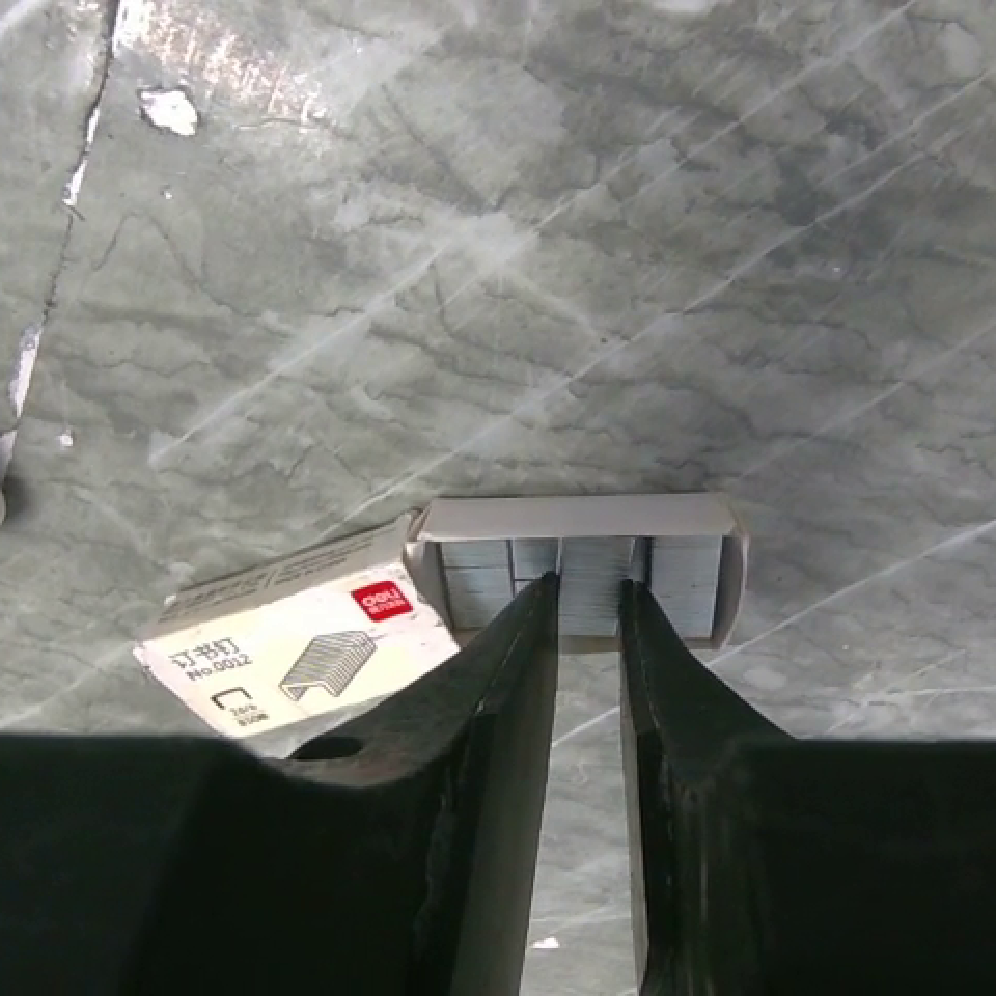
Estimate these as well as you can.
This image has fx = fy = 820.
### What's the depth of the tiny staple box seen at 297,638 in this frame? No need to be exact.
15 centimeters.

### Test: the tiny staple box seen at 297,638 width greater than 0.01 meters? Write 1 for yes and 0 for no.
1

